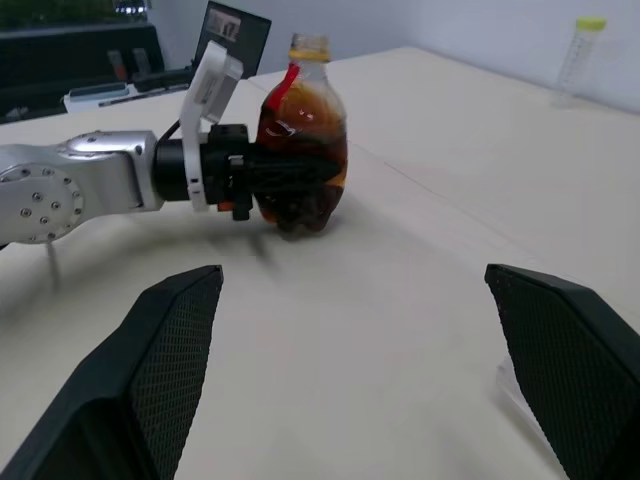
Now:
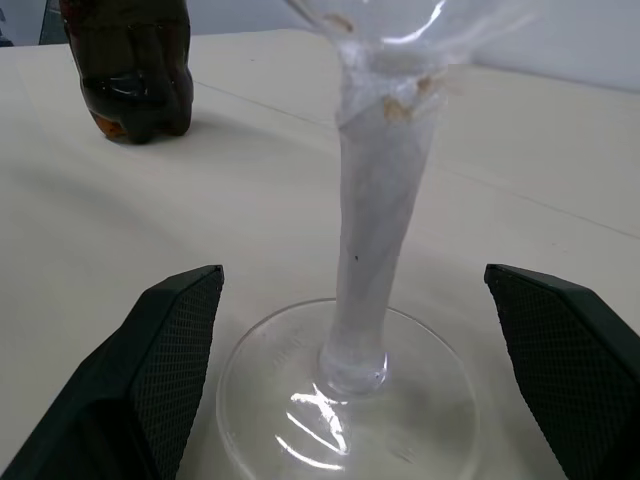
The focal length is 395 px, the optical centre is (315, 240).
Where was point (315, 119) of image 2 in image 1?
[426, 187]
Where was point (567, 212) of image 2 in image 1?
hidden
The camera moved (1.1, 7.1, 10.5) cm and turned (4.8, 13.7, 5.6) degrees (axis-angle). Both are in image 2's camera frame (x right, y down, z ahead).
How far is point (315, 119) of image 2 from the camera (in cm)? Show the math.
Match in image 1: (426, 187)
Lens distortion: small
Corrected for the turn = (426, 187) rotated by (-4.8, -13.7, -5.6) degrees = (325, 216)
Parallax in y = 216 − 119 = 97 px
Pixels from centre = 216 − 240 = -24 px
Depth = (focal length × move down − pixels from centre × move ahead) ÷ parallax = (395 × 7.1 − (-24) × 10.5) ÷ 97 = (2804.5 − (-252)) ÷ 97 = 3056.5 ÷ 97 = 31.5 cm
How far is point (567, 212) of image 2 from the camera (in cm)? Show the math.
Match in image 1: hidden, so can't triangulate
Depth ≈ 20.6 cm
